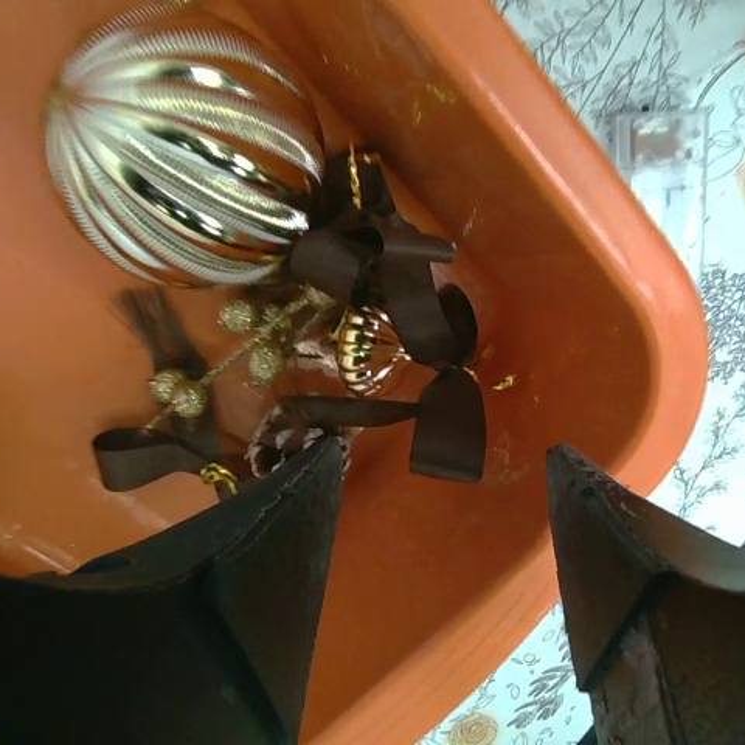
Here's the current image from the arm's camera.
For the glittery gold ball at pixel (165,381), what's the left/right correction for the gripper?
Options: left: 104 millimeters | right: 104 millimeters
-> left: 104 millimeters
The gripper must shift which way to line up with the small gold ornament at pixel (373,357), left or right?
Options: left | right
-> left
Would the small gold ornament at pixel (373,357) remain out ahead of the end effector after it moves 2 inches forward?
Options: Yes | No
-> Yes
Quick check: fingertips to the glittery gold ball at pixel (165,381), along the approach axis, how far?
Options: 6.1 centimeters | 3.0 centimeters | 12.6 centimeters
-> 6.1 centimeters
